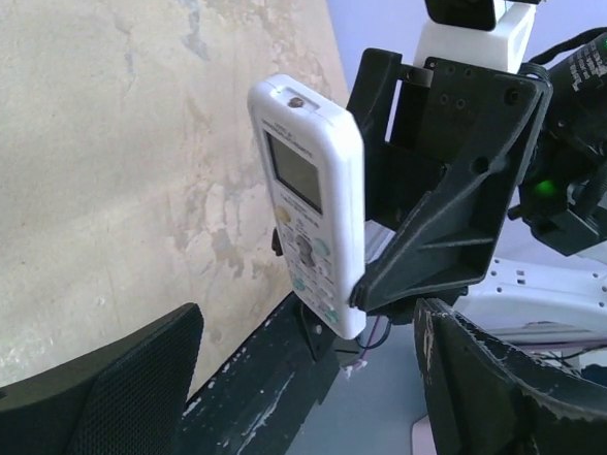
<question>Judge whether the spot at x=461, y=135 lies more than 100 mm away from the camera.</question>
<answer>yes</answer>
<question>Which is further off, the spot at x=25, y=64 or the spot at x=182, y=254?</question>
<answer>spot at x=182, y=254</answer>
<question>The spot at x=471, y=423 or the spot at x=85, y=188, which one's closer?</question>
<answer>spot at x=471, y=423</answer>
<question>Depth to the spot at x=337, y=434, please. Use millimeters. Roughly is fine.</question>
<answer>496</answer>
